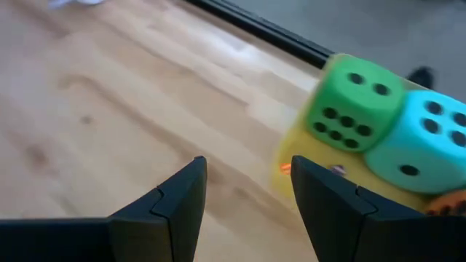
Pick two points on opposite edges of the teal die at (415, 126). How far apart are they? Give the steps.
Actual span ≈ 10.9 cm
Endpoints: (415, 91), (415, 191)
Span in the image = 191 − 91 = 100 px
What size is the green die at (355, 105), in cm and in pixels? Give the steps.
Actual span ≈ 10.3 cm
Endpoints: (335, 147), (376, 64)
Span in the image = √((376 − 335)² + (147 − 64)²) = 93 px
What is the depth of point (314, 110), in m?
0.27
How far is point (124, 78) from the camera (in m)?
0.35
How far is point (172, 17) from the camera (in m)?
0.42
